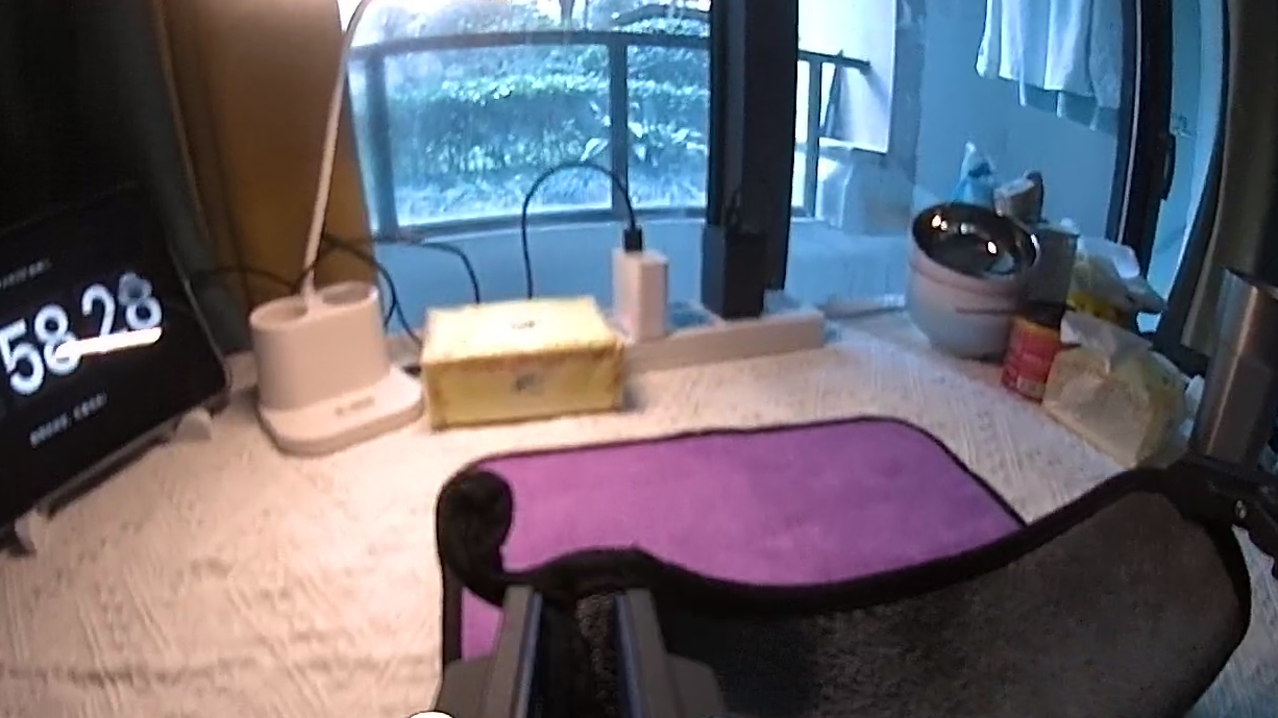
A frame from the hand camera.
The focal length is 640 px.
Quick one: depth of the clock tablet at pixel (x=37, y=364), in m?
around 0.291 meters

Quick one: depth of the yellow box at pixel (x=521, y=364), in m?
around 0.370 meters

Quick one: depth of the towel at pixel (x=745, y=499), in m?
around 0.311 meters

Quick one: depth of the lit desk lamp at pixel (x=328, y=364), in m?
around 0.385 meters

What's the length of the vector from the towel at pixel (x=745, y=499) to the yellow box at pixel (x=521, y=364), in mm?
around 150 millimeters

